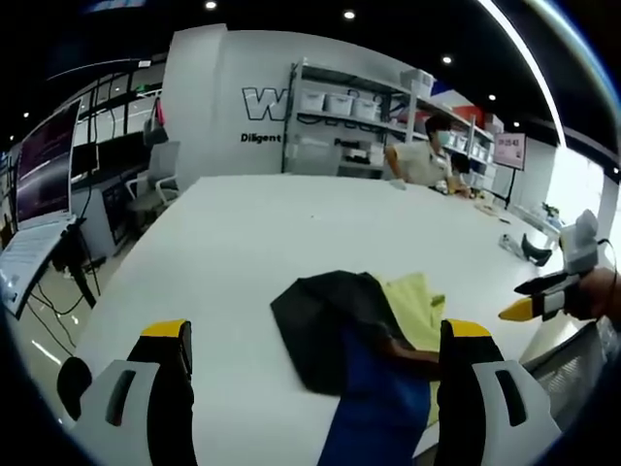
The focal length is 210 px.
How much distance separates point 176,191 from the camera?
170.1cm

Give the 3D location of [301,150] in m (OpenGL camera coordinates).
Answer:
(-0.146, 0.841, -2.001)

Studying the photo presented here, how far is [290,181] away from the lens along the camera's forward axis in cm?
98.8

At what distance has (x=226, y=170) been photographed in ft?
8.014

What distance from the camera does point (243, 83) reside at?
6.578 feet

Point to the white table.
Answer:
(242, 232)

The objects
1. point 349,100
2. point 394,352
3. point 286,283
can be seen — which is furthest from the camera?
point 349,100

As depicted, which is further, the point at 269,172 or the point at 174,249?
the point at 269,172

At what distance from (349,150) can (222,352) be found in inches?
108.19

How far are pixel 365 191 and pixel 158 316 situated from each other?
36.31 inches

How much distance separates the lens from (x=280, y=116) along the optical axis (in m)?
2.379

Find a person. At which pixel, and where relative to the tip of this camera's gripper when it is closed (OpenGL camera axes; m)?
(422, 156), offset (0.856, 0.657, -1.282)

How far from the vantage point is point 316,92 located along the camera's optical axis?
6.122 feet

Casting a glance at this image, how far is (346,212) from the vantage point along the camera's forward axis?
663 mm

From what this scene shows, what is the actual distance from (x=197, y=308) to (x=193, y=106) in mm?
2717

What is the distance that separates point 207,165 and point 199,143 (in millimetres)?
324

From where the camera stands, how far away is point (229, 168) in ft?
8.020

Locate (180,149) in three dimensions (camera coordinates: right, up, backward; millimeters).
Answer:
(-1722, 1061, -2075)

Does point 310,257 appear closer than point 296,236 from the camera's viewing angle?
Yes
